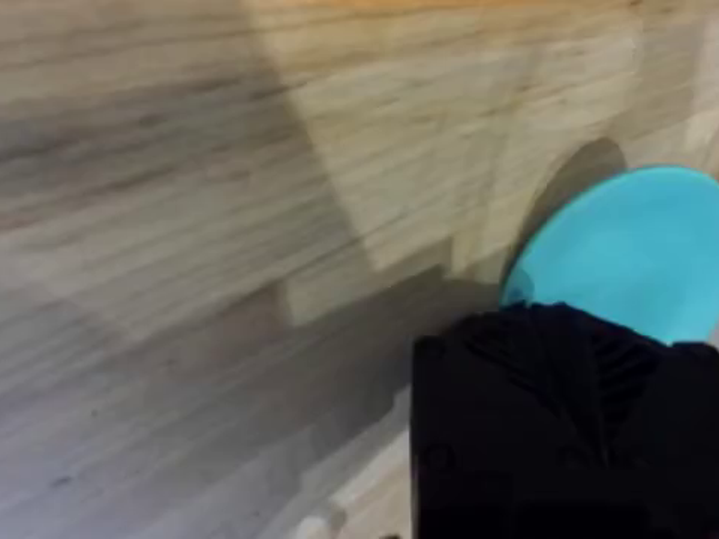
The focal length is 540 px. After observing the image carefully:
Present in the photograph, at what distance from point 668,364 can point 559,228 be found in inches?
2.50

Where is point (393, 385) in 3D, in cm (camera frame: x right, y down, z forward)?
(1.1, 3.7, 17.3)

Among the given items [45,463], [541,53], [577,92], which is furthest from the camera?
[577,92]

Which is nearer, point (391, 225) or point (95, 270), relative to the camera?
point (95, 270)

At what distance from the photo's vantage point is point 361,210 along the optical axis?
0.134 m

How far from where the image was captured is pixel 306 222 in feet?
0.406

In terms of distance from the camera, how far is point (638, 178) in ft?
0.594

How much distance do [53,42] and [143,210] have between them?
0.028 meters

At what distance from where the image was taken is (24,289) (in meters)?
0.090

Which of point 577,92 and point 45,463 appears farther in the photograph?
point 577,92

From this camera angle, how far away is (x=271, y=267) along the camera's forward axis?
12.2 centimetres

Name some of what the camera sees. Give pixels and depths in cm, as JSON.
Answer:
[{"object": "turquoise plate", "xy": [641, 255], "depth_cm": 19.6}]

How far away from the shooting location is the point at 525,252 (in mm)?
187

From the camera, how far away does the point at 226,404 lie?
12.8cm

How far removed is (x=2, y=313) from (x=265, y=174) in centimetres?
5.1

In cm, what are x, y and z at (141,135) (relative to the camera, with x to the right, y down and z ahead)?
(-3.6, -2.2, 9.3)

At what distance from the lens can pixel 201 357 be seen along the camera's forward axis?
118 mm

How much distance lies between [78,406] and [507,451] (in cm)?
9.1
